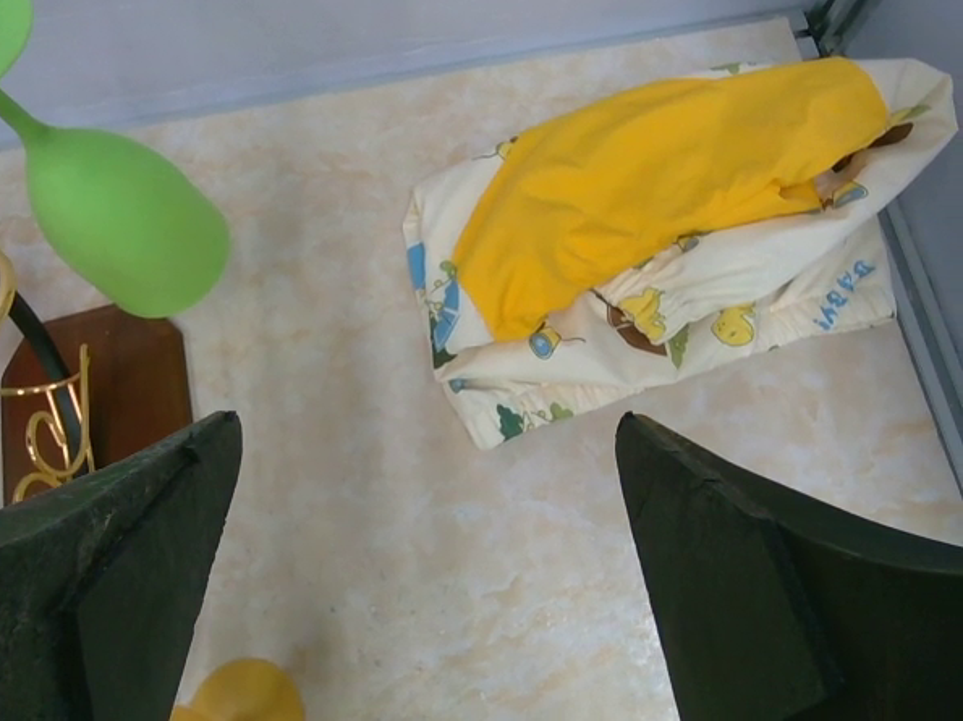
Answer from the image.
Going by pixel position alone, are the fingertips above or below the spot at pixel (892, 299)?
below

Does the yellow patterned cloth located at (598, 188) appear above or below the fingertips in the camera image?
above

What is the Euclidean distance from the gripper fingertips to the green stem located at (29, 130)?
24.6 centimeters

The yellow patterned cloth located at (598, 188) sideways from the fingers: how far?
right: 10.5 centimeters

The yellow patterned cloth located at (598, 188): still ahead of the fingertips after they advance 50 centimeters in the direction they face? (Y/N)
N

